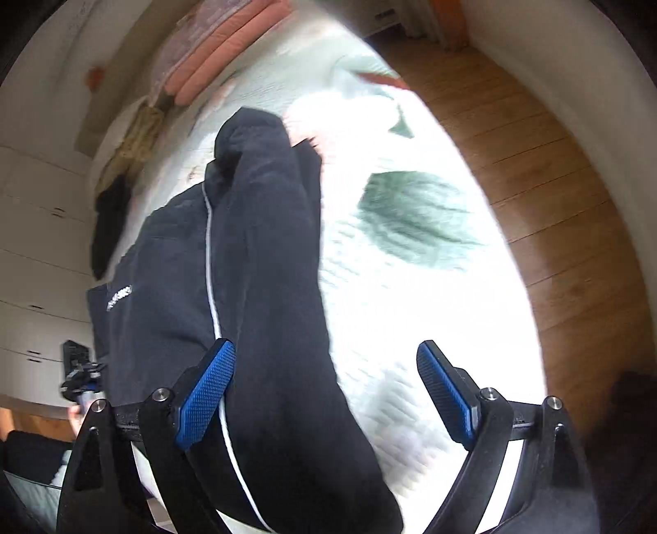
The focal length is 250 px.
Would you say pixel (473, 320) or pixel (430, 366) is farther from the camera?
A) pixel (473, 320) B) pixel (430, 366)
A

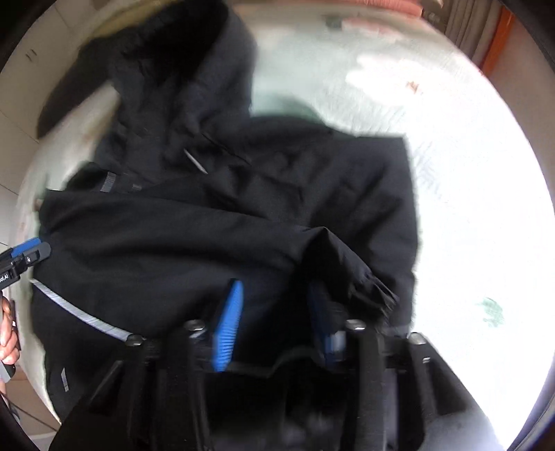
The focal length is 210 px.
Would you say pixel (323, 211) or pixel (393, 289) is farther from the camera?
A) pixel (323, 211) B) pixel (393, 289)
A

